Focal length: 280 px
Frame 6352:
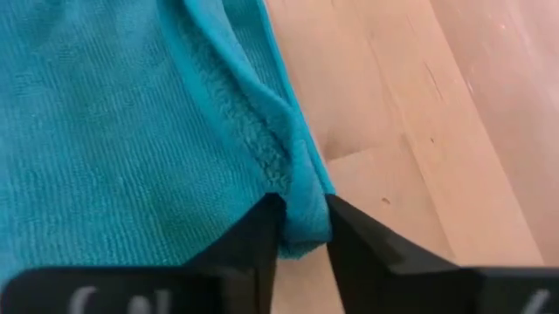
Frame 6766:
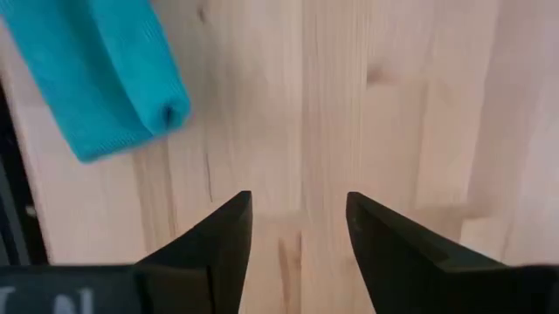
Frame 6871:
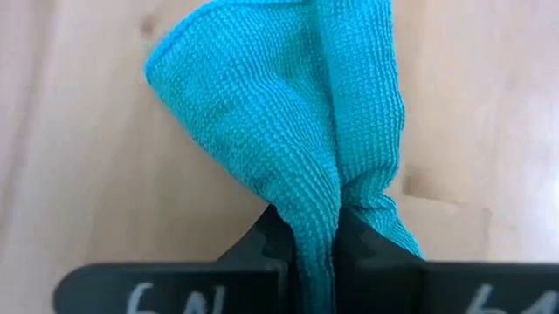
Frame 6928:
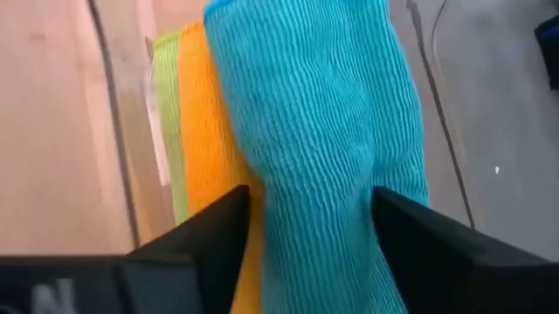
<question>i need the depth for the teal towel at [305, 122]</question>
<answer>Close to 8.9 centimeters.</answer>
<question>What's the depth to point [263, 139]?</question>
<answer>Its depth is about 9.1 centimeters.</answer>
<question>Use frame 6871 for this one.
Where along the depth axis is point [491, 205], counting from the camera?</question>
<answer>It's roughly 11.3 centimeters from the lens.</answer>
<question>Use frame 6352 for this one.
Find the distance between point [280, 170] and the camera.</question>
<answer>Estimated at 12.1 centimeters.</answer>
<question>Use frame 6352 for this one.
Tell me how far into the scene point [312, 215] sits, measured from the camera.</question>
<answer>It's roughly 9.5 centimeters from the lens.</answer>
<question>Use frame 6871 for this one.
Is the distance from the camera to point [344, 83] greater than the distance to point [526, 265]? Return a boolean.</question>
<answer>true</answer>
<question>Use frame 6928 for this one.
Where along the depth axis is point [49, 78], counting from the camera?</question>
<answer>Close to 15.9 centimeters.</answer>
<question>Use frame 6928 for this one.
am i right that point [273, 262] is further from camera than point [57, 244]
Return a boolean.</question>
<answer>false</answer>
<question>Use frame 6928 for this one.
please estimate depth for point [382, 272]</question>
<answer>About 10.0 centimeters from the camera.</answer>
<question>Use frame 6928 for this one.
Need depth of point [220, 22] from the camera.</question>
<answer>Estimated at 9.7 centimeters.</answer>
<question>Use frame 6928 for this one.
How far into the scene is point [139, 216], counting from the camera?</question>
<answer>16.4 centimeters, roughly.</answer>
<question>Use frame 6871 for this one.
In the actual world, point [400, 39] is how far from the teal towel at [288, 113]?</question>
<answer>Somewhere around 5.4 centimeters.</answer>
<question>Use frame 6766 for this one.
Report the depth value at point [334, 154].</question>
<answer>The camera is 20.8 centimeters from point [334, 154].</answer>
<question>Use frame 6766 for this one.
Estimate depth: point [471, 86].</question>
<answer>Depth: 20.6 centimeters.</answer>
